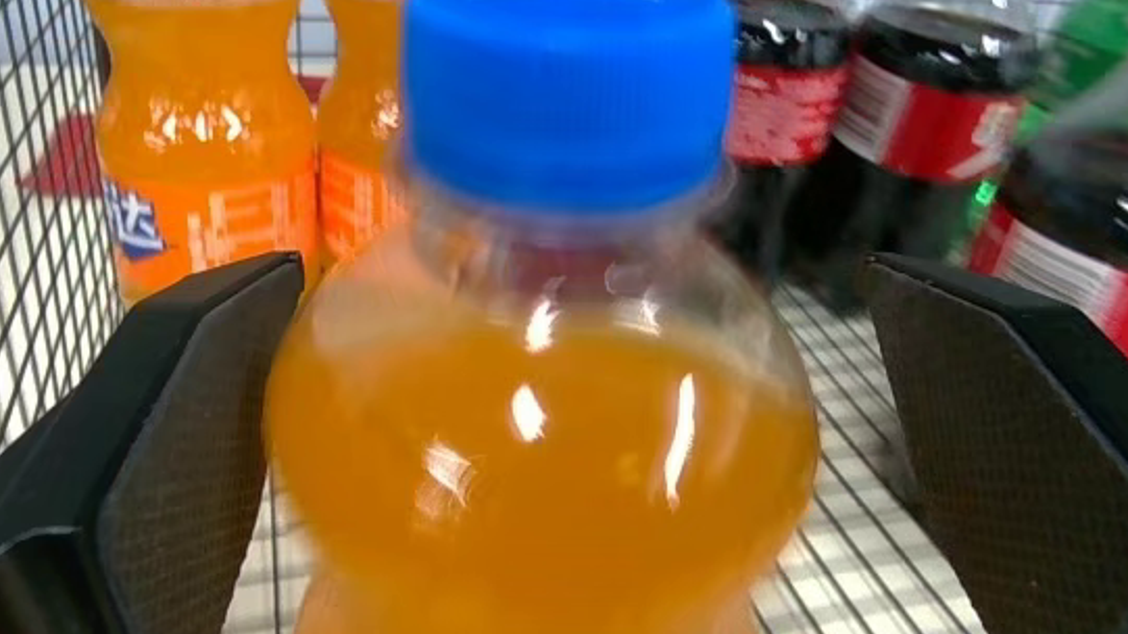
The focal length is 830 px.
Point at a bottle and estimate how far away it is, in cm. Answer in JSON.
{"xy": [501, 426], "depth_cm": 7.2}
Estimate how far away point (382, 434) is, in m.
0.072
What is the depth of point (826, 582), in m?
0.225
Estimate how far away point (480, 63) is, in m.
0.064
